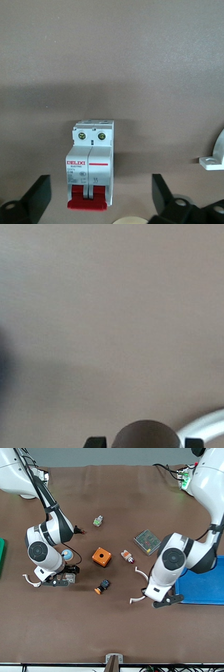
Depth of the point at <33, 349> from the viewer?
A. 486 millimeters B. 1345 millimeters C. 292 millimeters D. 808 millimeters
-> C.
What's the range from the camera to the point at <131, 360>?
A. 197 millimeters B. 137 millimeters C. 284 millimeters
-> C.
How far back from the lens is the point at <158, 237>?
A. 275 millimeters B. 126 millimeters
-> A.
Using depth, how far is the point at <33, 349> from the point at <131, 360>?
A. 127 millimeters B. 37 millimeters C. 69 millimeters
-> C.
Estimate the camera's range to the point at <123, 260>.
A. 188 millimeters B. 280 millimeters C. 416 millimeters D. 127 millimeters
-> B.
